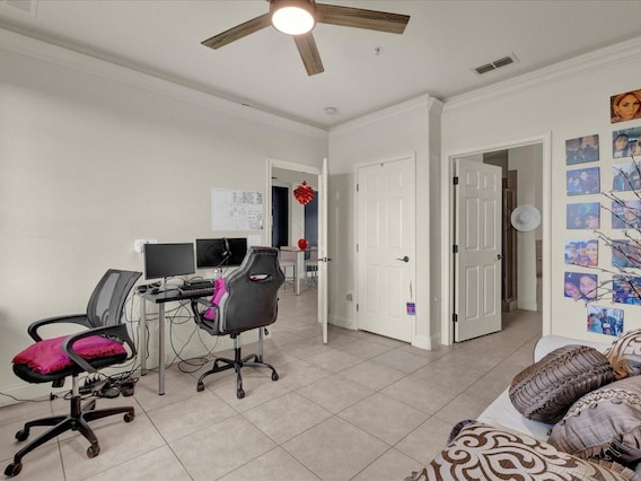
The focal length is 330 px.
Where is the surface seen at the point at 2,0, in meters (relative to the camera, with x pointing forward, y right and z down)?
(2.21, -2.07, -1.56)

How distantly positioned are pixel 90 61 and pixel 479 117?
364 centimetres

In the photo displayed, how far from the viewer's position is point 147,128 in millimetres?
3143

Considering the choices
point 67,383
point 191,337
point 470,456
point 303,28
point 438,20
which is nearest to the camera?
point 470,456

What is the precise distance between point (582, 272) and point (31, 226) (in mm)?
4471

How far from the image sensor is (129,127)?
3.04 meters

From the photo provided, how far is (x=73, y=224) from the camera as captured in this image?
2764mm

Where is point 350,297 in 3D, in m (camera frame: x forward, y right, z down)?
(4.42, 0.41, 0.77)

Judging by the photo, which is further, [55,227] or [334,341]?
[334,341]

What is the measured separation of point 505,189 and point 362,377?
13.1 ft

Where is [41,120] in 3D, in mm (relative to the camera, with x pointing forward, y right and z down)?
(2633, -2172, -937)

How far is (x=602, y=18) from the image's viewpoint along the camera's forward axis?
2.24m

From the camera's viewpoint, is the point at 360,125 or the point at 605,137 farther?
the point at 360,125

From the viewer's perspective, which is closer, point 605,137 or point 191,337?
point 605,137

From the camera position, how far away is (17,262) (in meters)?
2.54

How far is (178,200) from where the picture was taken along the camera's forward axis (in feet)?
10.9

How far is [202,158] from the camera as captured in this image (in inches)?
138

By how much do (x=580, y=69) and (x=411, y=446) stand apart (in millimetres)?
3264

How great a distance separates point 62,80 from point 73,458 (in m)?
2.74

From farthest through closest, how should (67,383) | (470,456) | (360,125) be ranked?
1. (360,125)
2. (67,383)
3. (470,456)

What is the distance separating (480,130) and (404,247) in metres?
1.48

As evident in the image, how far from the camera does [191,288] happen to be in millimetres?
2973

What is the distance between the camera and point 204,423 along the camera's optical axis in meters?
2.22
